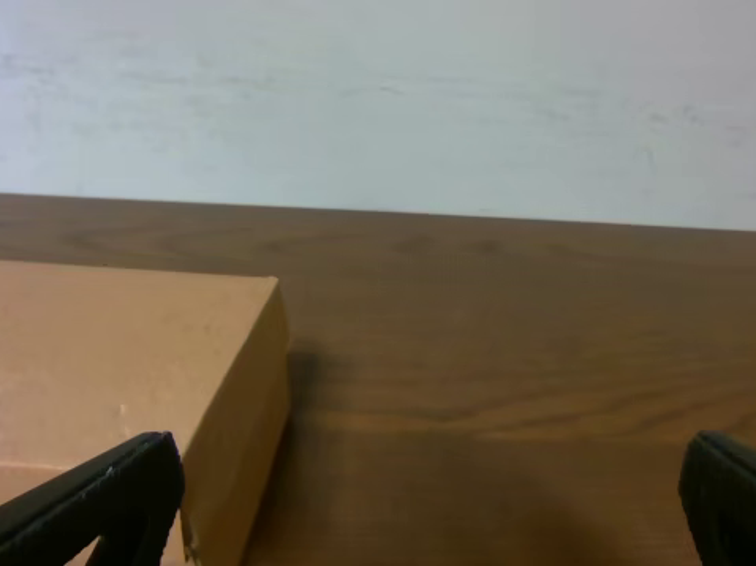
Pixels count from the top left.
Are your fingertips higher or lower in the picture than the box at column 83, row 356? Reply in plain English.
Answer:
In the picture, the fingertips appear lower than the box at column 83, row 356.
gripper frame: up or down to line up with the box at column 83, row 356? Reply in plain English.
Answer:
For pointing at the box at column 83, row 356, the required vertical shift in the end effector's frame is down.
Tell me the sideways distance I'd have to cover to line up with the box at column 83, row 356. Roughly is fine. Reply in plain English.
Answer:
For the fingers to line up with the box at column 83, row 356, the hand should shift 0.14 m left.
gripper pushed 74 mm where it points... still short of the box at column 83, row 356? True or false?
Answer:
true
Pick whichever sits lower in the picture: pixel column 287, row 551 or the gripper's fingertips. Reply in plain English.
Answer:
Pixel column 287, row 551 is lower in the picture.
